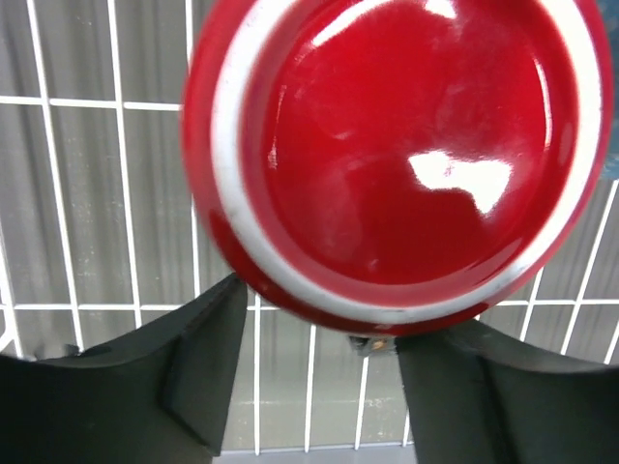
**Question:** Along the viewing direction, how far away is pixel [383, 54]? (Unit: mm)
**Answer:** Approx. 64 millimetres

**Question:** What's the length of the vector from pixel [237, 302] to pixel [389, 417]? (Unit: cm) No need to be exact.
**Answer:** Approx. 18 centimetres

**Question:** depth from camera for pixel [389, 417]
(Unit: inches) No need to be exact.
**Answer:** Approx. 10 inches

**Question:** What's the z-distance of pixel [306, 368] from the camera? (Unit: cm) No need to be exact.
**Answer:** Approx. 23 centimetres

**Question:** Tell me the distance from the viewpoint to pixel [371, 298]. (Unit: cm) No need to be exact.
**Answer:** Approx. 8 centimetres

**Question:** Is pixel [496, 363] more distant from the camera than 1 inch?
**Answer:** Yes

